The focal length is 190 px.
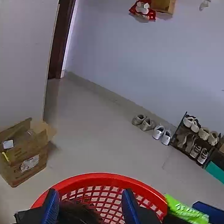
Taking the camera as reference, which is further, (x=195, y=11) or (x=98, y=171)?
(x=195, y=11)

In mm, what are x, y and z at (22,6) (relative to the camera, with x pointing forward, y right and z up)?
(621, -337, 454)

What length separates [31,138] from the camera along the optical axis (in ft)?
2.83

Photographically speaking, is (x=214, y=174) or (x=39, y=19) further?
(x=214, y=174)

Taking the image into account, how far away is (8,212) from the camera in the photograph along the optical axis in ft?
2.33

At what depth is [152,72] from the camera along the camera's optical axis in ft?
5.91

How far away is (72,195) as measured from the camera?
0.22m

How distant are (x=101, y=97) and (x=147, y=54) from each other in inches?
27.21

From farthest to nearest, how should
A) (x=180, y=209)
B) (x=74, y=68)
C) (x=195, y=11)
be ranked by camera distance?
(x=74, y=68), (x=195, y=11), (x=180, y=209)

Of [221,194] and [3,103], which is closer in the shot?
[3,103]

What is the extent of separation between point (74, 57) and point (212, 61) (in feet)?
5.08

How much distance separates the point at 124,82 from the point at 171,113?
1.907ft

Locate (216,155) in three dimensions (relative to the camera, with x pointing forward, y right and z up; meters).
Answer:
(1.422, 0.917, -0.330)

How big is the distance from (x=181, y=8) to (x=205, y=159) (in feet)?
4.44

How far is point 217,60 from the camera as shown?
1.44m

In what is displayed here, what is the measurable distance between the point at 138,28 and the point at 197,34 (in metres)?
0.56

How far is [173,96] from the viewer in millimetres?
1761

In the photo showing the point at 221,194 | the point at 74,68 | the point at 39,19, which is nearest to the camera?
the point at 39,19

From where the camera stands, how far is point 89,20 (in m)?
1.96

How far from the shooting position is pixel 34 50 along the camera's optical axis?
793mm

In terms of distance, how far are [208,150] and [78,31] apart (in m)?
1.84

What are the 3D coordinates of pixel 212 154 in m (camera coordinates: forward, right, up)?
(1.450, 0.882, -0.321)

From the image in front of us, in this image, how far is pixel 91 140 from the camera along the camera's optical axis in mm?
1385
